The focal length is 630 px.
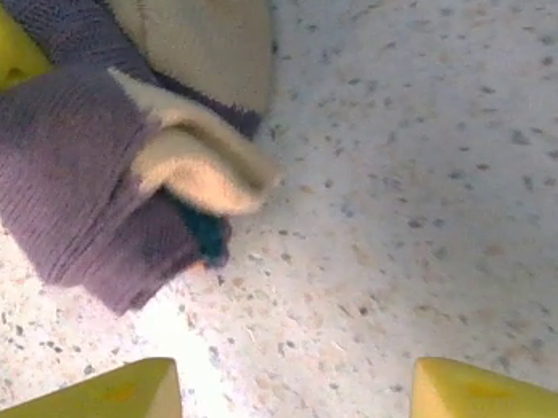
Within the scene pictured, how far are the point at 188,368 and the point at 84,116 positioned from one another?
0.086 metres

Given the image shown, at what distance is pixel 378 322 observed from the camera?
6.74 inches

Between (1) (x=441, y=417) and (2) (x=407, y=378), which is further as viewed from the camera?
(2) (x=407, y=378)

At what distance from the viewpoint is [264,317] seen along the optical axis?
0.178m

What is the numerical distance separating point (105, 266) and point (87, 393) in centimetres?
5.7

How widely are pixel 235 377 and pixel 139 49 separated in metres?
0.094

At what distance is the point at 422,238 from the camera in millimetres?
168

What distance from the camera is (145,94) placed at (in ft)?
0.406

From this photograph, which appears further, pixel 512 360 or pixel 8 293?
pixel 8 293

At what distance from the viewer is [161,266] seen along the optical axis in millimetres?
134

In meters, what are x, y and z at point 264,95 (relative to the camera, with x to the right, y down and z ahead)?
(-0.004, -0.032, 0.175)

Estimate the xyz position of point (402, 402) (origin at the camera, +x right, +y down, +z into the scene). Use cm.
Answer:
(3.3, 5.1, 17.1)

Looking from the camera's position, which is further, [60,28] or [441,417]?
[60,28]

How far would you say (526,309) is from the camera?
0.534 feet

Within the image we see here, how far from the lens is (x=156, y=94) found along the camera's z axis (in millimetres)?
124

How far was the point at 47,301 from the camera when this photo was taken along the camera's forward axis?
192 mm

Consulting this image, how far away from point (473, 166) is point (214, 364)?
0.090m

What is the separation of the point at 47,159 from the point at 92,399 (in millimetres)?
66

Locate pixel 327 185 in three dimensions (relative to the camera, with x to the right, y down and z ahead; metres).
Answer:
(0.013, -0.007, 0.173)

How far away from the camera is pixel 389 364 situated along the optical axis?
0.171 metres

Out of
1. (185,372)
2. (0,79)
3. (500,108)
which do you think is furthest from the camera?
(185,372)

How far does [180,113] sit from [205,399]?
0.095 meters

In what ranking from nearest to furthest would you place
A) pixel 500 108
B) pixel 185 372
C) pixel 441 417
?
pixel 441 417
pixel 500 108
pixel 185 372
